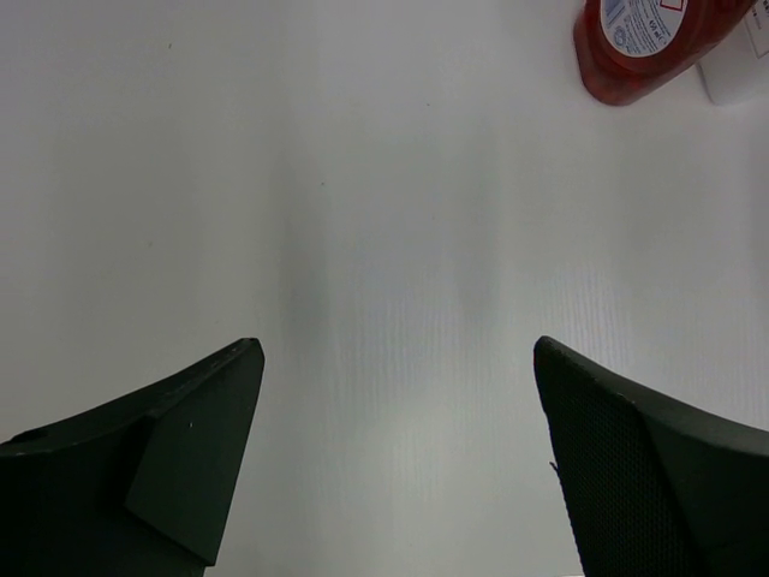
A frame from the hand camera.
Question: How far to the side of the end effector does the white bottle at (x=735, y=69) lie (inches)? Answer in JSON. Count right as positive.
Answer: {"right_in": 9.0}

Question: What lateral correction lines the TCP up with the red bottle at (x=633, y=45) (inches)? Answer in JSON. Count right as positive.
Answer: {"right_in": 5.7}

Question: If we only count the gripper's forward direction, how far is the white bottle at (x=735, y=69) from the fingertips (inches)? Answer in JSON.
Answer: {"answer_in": 9.3}

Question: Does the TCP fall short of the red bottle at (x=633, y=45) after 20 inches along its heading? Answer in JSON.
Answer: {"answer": false}

